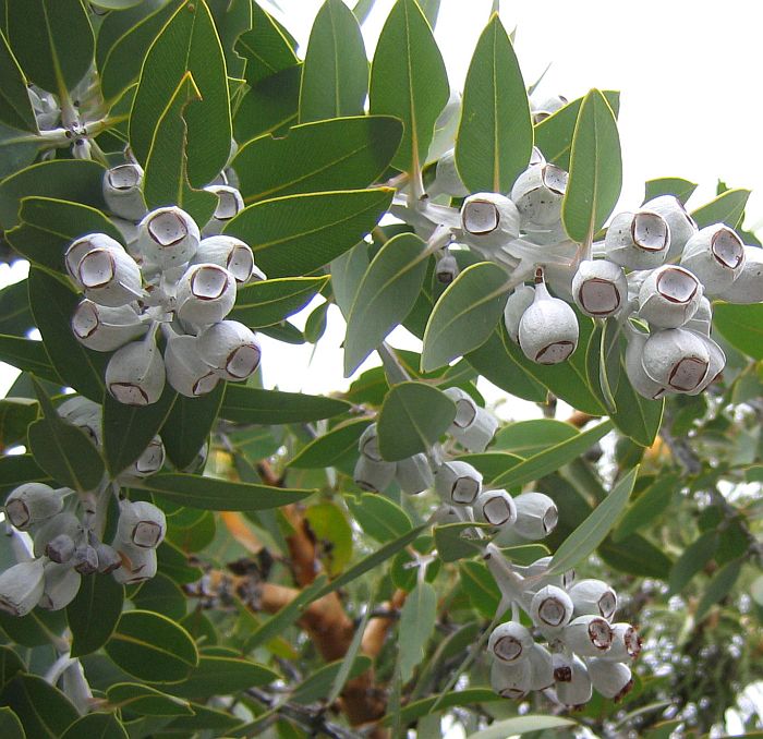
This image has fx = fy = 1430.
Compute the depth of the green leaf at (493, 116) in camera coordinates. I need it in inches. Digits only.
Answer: 20.1
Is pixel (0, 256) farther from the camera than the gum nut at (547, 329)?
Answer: yes
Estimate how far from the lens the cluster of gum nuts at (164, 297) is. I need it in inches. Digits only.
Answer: 18.4
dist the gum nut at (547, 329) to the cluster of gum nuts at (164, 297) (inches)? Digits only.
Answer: 4.9
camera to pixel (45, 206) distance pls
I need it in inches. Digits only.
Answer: 18.5
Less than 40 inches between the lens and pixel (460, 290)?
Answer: yes
